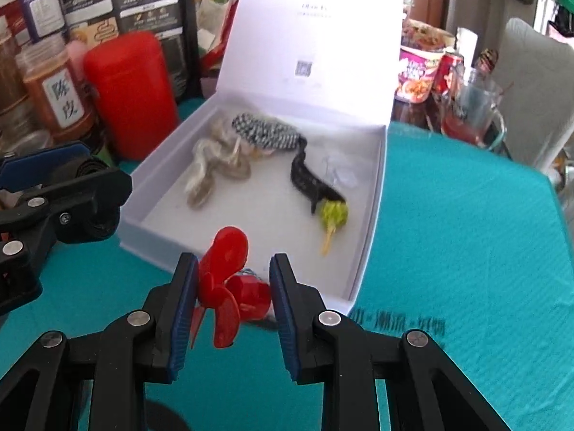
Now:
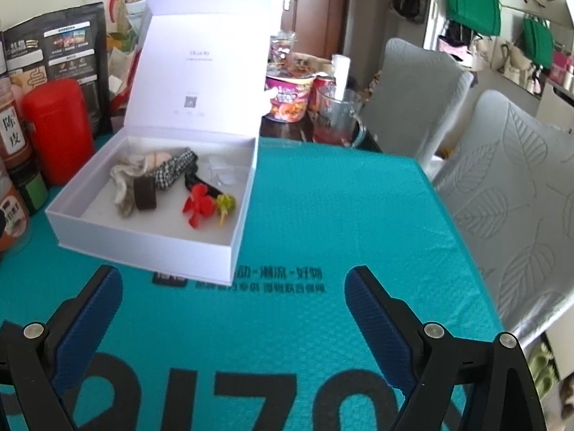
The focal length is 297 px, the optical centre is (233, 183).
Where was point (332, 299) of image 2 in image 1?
hidden
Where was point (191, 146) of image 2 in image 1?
[301, 125]
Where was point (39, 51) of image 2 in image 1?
[107, 1]
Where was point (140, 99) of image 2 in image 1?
[238, 59]
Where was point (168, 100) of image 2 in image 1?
[274, 63]
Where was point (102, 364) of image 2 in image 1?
[158, 416]
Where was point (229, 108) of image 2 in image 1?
[354, 82]
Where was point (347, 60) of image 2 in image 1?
[474, 36]
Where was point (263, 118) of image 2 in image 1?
hidden
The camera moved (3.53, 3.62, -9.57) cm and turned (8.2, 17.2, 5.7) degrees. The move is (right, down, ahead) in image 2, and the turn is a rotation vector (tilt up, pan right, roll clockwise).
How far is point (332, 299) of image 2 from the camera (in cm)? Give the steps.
In image 1: hidden, so can't triangulate
Depth by eye ≈ 27.8 cm
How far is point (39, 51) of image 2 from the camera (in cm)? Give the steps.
In image 1: (107, 1)
Lens distortion: too large to triangulate
Depth by eye ≈ 39.3 cm
